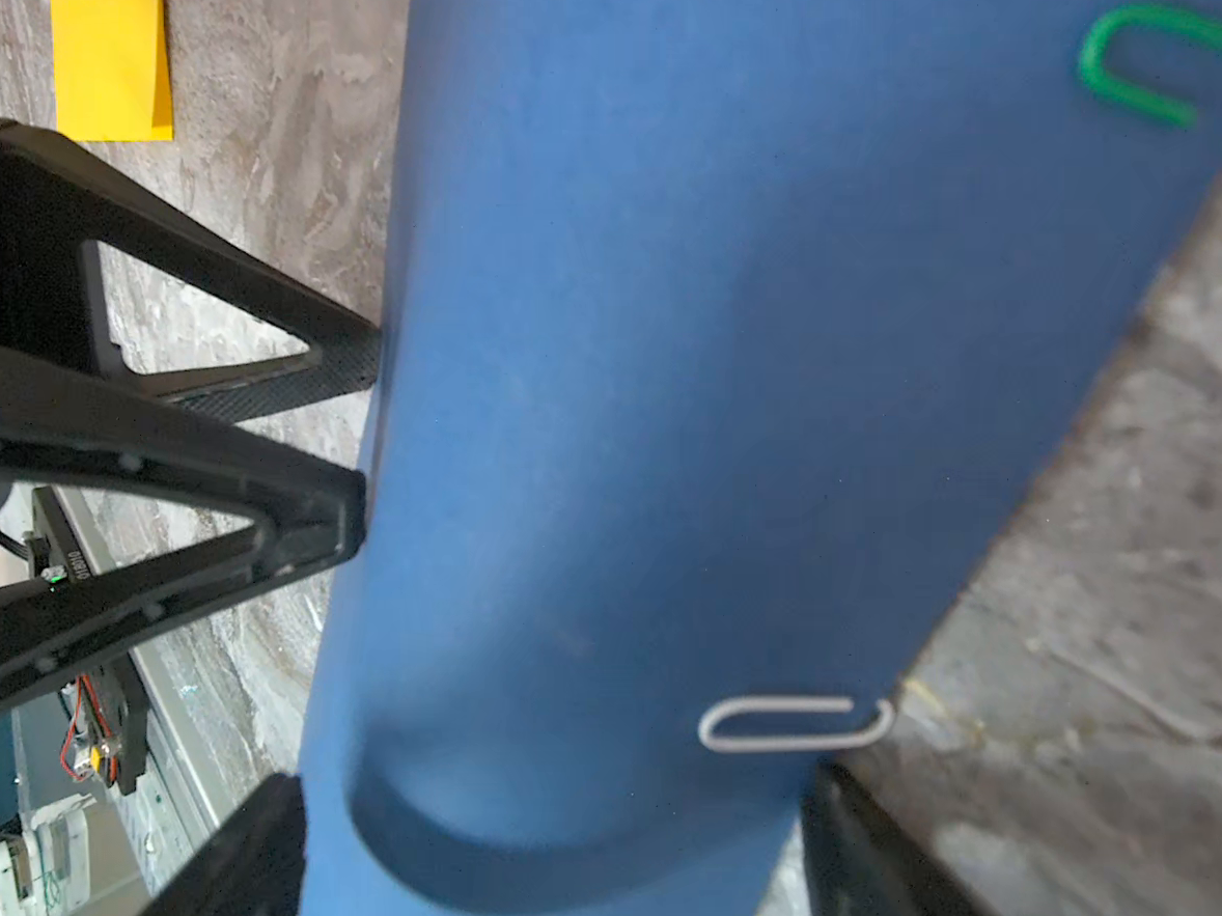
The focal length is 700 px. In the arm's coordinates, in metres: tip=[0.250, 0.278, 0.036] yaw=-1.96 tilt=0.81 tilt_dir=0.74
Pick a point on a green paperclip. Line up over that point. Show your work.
Green paperclip: at (1188, 72)
Going straight down, the gripper lands at: (678, 726)
Offset right in the image ≈ 0.055 m
Offset up in the image ≈ 0.083 m
Image right, in the arm's axes = (cos(yaw), sin(yaw)) = (cos(-1.96), sin(-1.96)) = (-0.379, -0.925)
Image up, in the arm's axes = (-sin(yaw), cos(yaw)) = (0.925, -0.379)
Move = offset right × image right + offset up × image up = 0.055 × (-0.379, -0.925) + 0.083 × (0.925, -0.379) = (0.056, -0.082) m
Goal = tip + move = (0.250, 0.278) + (0.056, -0.082) = (0.306, 0.196) m
Length of the move = √(0.056² + (-0.082)²) = 0.099 m
Lined up already (within 0.02 m)? 0.099 ≥ 0.02, so no
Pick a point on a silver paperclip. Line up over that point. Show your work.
Silver paperclip: at (796, 727)
Going straight down, the gripper lands at: (678, 726)
Offset right in the image ≈ 0.022 m
Offset up in the image ≈ 0.011 m
Image right, in the arm's axes = (cos(yaw), sin(yaw)) = (cos(-1.96), sin(-1.96)) = (-0.379, -0.925)
Image up, in the arm's axes = (-sin(yaw), cos(yaw)) = (0.925, -0.379)
Move = offset right × image right + offset up × image up = 0.022 × (-0.379, -0.925) + 0.011 × (0.925, -0.379) = (0.002, -0.025) m
Goal = tip + move = (0.250, 0.278) + (0.002, -0.025) = (0.252, 0.253) m
Length of the move = √(0.002² + (-0.025)²) = 0.025 m
Lined up already (within 0.02 m)? 0.025 ≥ 0.02, so no
